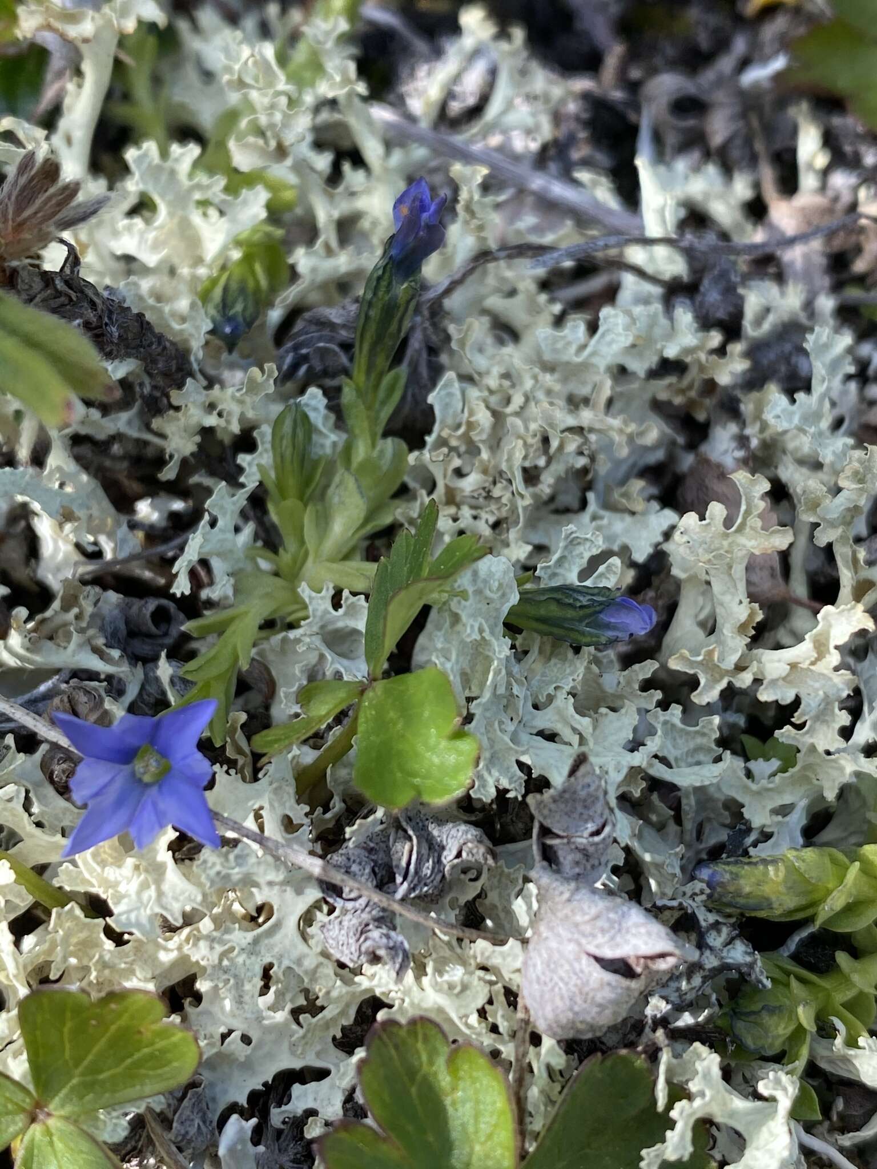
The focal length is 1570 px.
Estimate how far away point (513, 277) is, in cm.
16.6
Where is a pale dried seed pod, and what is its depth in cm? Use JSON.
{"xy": [592, 959], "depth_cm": 11.8}
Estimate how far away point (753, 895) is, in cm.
13.0
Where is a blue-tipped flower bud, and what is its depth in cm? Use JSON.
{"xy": [394, 296], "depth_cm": 14.4}
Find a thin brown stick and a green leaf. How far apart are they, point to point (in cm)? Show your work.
Thin brown stick: pixel (351, 882), depth ~ 12.5 cm
Green leaf: pixel (101, 1049), depth ~ 12.2 cm
Gap across the image ~ 2.3 cm
Depth gap = 12.5 - 12.2 = 0.3 cm
Distance = sqrt(gap across the image**2 + depth gap**2) = sqrt(2.3**2 + 0.3**2) = 2.3 cm
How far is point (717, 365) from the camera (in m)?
0.160
